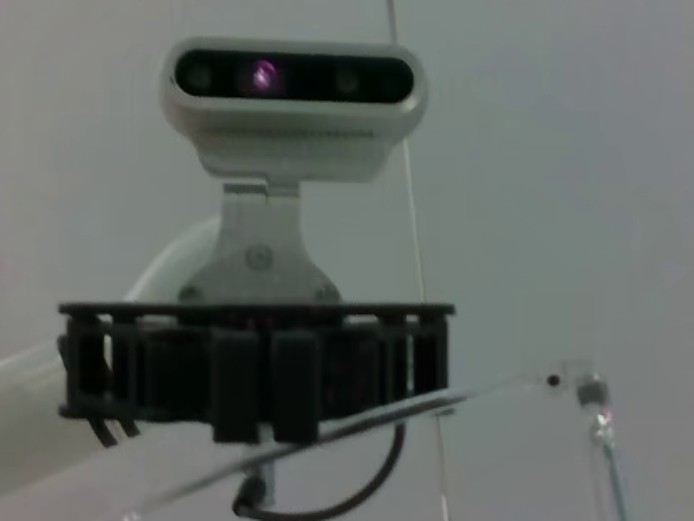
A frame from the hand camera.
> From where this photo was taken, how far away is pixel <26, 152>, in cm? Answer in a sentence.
The scene depth at pixel <26, 152> is 77.6cm.
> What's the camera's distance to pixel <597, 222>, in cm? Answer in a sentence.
From where the picture was taken, pixel <597, 222> is about 77.3cm away.
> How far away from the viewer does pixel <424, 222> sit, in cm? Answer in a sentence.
Pixel <424, 222> lies at roughly 77.2cm from the camera.
